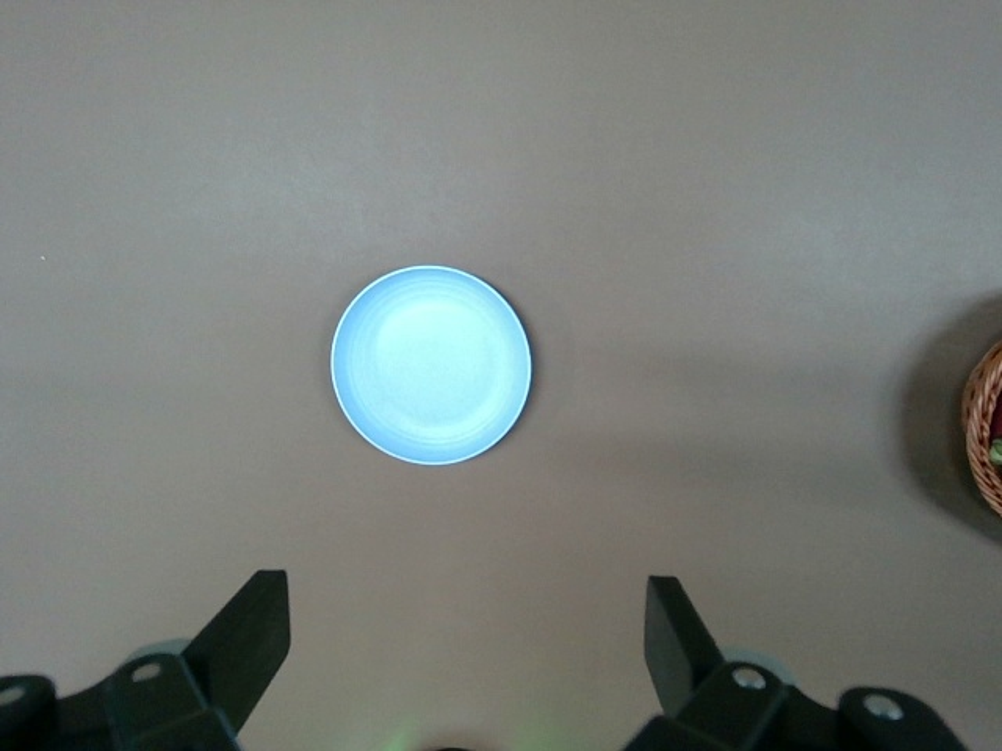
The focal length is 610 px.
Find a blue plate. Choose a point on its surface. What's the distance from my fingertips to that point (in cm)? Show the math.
Where the fingertips would meet: pixel (467, 611), depth ≈ 16.4 cm
Blue plate: pixel (429, 365), depth ≈ 62.0 cm
Ahead = object depth - fingertip depth = 62.0 - 16.4 = 45.6 cm
Right of the fingertips ≈ -6.7 cm
Down from the fingertips ≈ -7.9 cm
Distance = √(ahead² + right² + down²) = √(45.6² + (-6.7)² + (-7.9)²) = 46.8 cm
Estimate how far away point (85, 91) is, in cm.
59.5
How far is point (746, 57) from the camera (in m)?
0.559
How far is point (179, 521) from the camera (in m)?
0.672
